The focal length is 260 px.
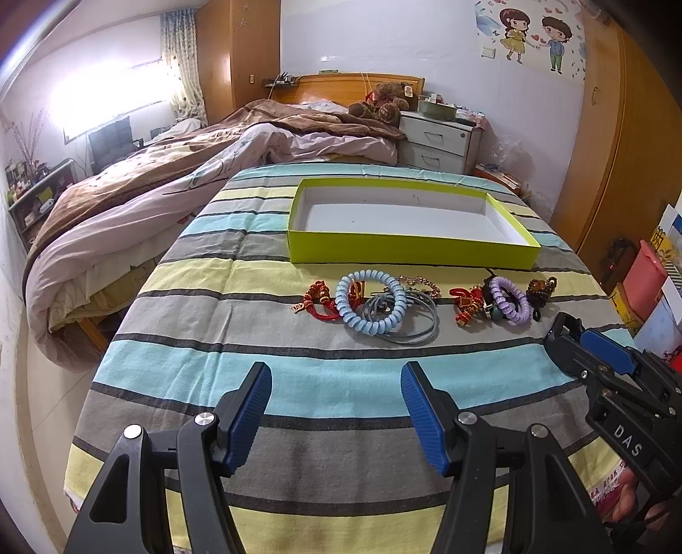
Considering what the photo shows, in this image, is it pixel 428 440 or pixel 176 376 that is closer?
pixel 428 440

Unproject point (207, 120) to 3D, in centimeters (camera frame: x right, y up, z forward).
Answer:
(-136.5, 186.4, 202.3)

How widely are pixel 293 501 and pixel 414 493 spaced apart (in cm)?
6.4

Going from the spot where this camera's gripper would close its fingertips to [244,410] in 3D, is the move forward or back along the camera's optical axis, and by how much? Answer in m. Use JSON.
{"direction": "back", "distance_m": 0.049}

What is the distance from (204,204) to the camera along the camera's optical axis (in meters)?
0.630

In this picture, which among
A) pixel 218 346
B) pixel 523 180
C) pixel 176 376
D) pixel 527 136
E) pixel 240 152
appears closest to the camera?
pixel 176 376

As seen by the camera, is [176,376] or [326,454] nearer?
[326,454]

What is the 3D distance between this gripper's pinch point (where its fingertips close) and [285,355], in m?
0.054

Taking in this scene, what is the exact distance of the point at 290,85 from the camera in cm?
172.2

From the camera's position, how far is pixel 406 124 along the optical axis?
1.133 m

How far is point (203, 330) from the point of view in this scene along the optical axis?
18.2cm

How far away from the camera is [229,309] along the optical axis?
0.652 feet

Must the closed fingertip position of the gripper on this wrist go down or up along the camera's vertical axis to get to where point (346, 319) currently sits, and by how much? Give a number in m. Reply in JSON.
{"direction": "up", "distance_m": 0.020}

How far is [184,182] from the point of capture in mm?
547

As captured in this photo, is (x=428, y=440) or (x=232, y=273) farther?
(x=232, y=273)

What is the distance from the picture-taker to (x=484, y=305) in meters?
0.192

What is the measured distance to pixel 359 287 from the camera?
7.66 inches

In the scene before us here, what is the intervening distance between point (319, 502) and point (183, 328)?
15.7 centimetres

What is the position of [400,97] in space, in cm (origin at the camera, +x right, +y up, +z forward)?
(38.3, 122.5, 121.7)

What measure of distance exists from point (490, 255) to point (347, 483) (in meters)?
0.245

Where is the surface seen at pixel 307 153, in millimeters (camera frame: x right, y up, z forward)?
(-118, 566, 909)

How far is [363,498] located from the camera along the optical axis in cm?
10.6

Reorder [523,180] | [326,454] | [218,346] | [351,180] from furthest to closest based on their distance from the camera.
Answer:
[523,180] > [351,180] > [218,346] > [326,454]

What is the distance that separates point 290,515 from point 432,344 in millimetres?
147

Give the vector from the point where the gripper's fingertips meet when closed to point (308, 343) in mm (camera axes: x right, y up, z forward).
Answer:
(-20, 3, 49)

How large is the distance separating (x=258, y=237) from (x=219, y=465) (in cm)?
24.8

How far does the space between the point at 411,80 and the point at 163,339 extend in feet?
6.279
